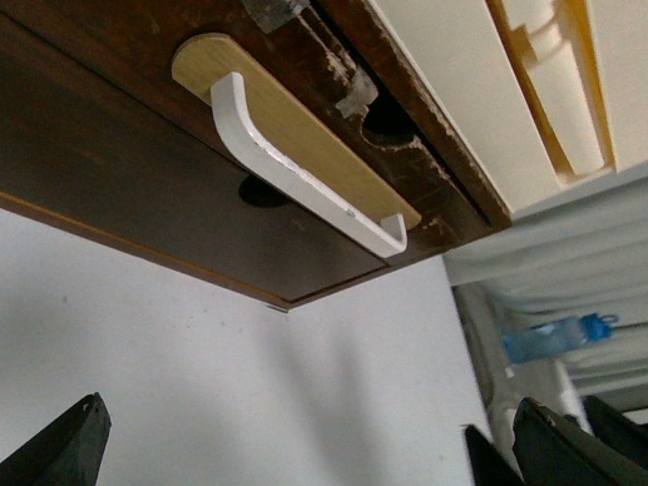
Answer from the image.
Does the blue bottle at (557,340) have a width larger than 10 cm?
no

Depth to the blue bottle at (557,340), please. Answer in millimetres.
Looks like 929 mm.

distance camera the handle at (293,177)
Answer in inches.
I'd estimate 8.7 in.

